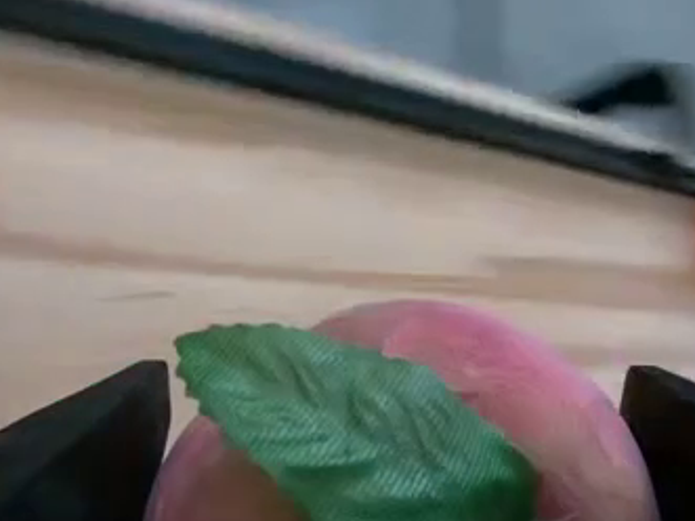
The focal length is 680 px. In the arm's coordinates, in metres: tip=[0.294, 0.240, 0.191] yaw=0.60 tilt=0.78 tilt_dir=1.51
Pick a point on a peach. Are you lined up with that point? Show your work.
Peach: at (406, 473)
Spot straight below the gripper: (411, 397)
Gap right in the picture ≈ -0.021 m
Gap up in the picture ≈ -0.011 m
Picture right, in the arm's axes = (cos(yaw), sin(yaw)) = (cos(0.60), sin(0.60)) = (0.825, 0.565)
Picture up, in the arm's axes = (-sin(yaw), cos(yaw)) = (-0.565, 0.825)
Move = gap right · picture right + gap up · picture up = -0.021 · (0.825, 0.565) + (-0.011) · (-0.565, 0.825) = (-0.011, -0.021) m
New position = tip + move = (0.294, 0.240) + (-0.011, -0.021) = (0.283, 0.219) m
Length of the move = √((-0.011)² + (-0.021)²) = 0.024 m
Lined up (within 0.02 m)? 0.024 ≥ 0.02, so no
